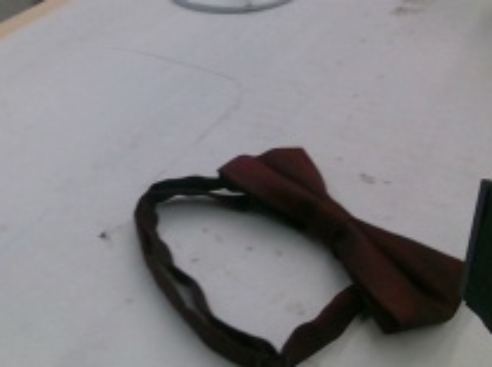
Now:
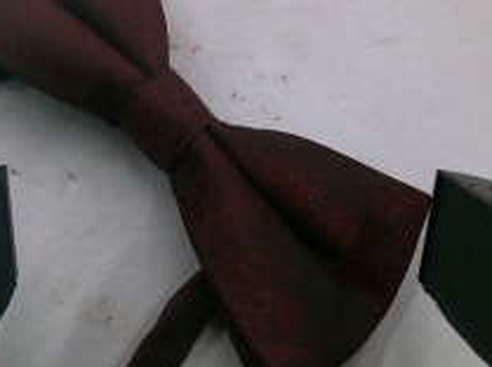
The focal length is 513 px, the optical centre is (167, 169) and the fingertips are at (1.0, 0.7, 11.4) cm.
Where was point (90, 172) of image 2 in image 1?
[289, 251]
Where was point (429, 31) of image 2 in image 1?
[468, 203]
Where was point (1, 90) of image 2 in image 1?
[243, 215]
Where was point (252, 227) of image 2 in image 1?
[377, 259]
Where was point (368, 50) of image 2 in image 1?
[433, 209]
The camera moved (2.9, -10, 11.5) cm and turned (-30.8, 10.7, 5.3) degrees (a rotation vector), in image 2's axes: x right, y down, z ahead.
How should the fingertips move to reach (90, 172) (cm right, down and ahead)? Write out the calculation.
Same point in image 1: (289, 251)
Lens distortion: small
Without the rotation = (289, 251) rotated by (30.8, -10.7, -5.3) degrees = (187, -42)
Shift in y = -42 - 172 = -214 px
Pixels from centre = -42 - 169 = -211 px
Depth = (focal length × move down - pixels from centre × move ahead) / shift = (513 × (-10) - (-211) × 11.5) / (-214) = (-5130 - (-2426.5)) / (-214) = -2703.5 / (-214) = 12.6 cm
Right of the camera = (x - centre x) × depth / focal length = (90 - 167) × 12.6 / 513 = -1.9 cm
Down from the camera = (y - centre y) × depth / focal length = (172 - 169) × 12.6 / 513 = 0.1 cm
From the fingertips = (right, down, depth) - fingertips = (-1.9, 0.1, 12.6) - (1.0, 0.7, 11.4) = (-2.9, -0.6, 1.2) cm
Would the fingertips close on that exact spot? maybe
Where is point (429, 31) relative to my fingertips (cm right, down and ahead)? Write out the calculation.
Same point in image 1: (468, 203)
Lens distortion: small
Without the rotation = (468, 203) rotated by (30.8, -10.7, -5.3) degrees = (367, -109)
Shift in y = -109 - 31 = -140 px
Pixels from centre = -109 - 169 = -278 px
Depth = (focal length × move down - pixels from centre × move ahead) / shift = (513 × (-10) - (-278) × 11.5) / (-140) = (-5130 - (-3197)) / (-140) = -1933 / (-140) = 13.8 cm
Right of the camera = (x - centre x) × depth / focal length = (429 - 167) × 13.8 / 513 = 7.0 cm
Down from the camera = (y - centre y) × depth / focal length = (31 - 169) × 13.8 / 513 = -3.7 cm
From the fingertips = (right, down, depth) - fingertips = (7.0, -3.7, 13.8) - (1.0, 0.7, 11.4) = (6.0, -4.4, 2.4) cm
Would the fingertips close on that exact spot? no
